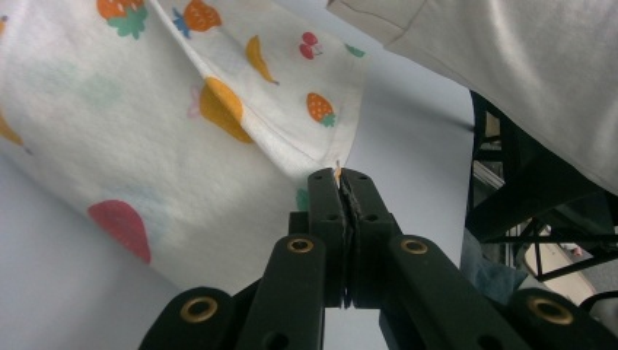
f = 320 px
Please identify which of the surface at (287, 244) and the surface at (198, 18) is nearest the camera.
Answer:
the surface at (287, 244)
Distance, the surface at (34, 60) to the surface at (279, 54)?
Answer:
Estimated: 147 millimeters.
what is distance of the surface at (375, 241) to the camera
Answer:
The depth is 80 millimeters.
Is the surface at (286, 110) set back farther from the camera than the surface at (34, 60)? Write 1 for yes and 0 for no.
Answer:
1
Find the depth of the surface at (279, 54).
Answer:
The depth is 242 millimeters.
